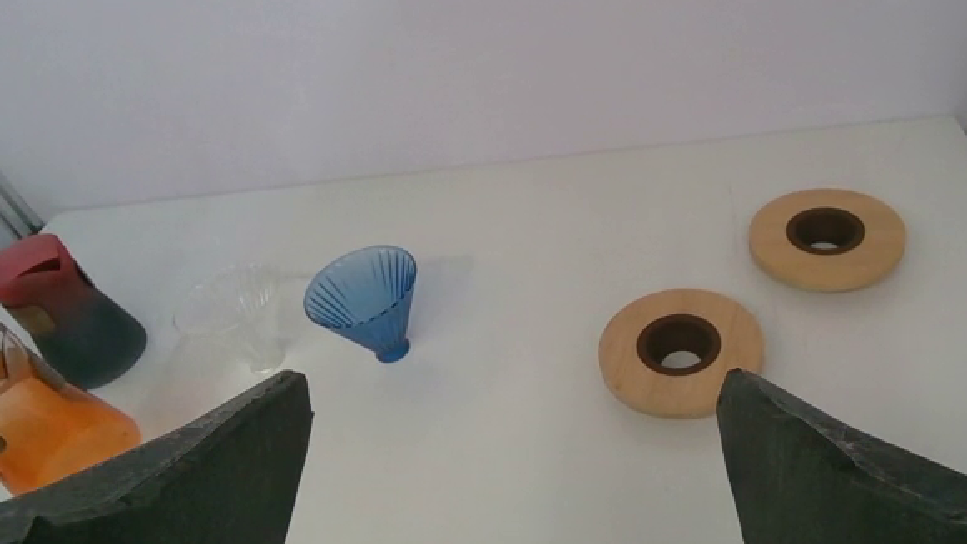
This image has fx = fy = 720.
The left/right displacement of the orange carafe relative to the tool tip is 30.9 cm to the left.
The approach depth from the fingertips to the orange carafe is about 14.2 cm.
